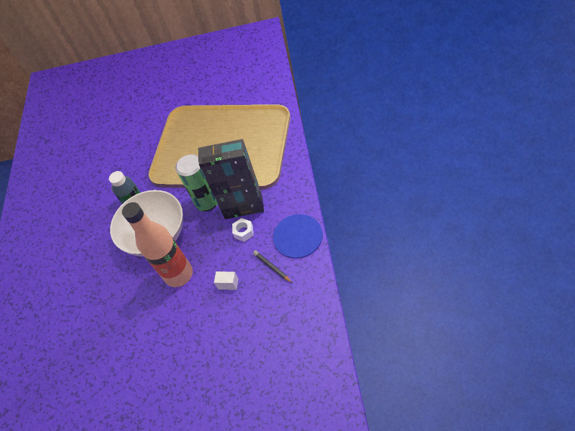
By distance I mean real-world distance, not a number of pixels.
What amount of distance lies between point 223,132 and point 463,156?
981 mm

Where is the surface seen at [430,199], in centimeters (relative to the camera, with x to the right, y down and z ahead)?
(48.3, -5.5, 173.5)

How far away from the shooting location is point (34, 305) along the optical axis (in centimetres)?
102.8

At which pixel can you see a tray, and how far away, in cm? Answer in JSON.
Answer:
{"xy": [219, 128], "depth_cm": 121.2}

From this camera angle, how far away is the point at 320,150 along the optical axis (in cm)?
192.5

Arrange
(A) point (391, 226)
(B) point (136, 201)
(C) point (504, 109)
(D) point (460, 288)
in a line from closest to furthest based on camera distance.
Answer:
(B) point (136, 201), (D) point (460, 288), (A) point (391, 226), (C) point (504, 109)

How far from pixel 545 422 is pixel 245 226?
0.95 m

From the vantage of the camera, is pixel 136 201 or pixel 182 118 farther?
pixel 182 118

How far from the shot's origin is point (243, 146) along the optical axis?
0.92m

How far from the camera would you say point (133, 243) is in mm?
1057

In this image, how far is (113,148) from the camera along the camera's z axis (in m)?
1.24

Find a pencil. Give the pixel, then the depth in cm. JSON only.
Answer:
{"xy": [272, 266], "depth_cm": 98.3}

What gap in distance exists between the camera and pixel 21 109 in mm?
1946

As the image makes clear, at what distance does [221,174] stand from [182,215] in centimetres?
13.6

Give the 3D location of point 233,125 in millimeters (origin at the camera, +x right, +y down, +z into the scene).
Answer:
(-127, -213, 1210)

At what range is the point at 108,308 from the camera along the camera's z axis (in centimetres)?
99.9

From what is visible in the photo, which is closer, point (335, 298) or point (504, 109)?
point (335, 298)

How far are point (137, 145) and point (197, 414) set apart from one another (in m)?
0.66

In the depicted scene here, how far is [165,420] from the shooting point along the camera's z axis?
0.86m
